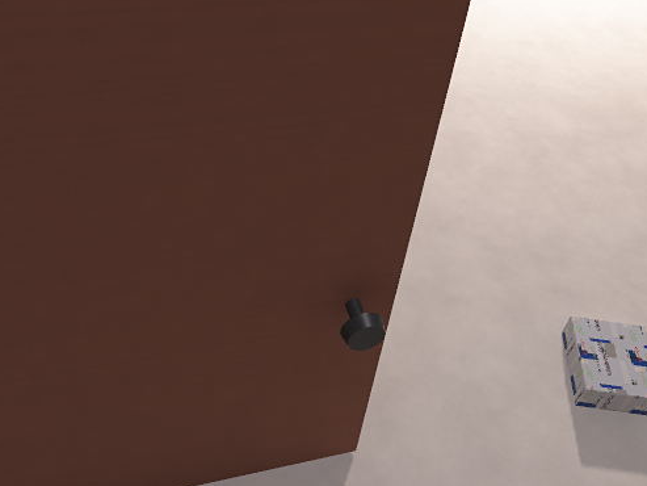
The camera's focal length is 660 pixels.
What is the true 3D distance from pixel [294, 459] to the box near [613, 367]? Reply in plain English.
12.4 inches
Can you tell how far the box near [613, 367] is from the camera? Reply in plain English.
I'd estimate 24.7 inches.
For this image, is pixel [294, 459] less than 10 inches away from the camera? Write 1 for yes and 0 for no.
0
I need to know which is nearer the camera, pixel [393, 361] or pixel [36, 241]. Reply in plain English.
The nearer one is pixel [36, 241].
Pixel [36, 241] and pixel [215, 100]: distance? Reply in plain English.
That's roughly 4.4 inches.
